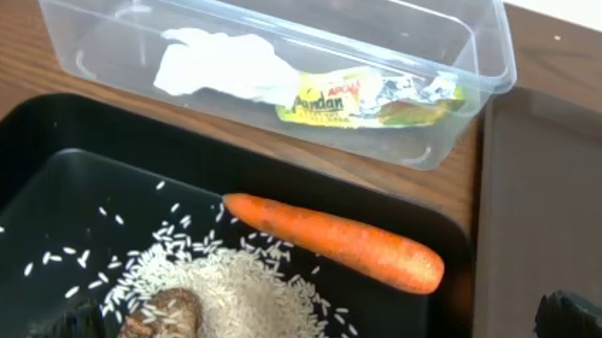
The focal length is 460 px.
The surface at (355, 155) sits 34.7 centimeters from the camera.
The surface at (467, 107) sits 28.5 centimeters from the camera.
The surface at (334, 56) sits 27.1 centimeters from the camera.
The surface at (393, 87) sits 28.2 centimeters from the camera.
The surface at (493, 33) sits 32.8 centimeters from the camera.
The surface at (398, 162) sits 34.1 centimeters from the camera.
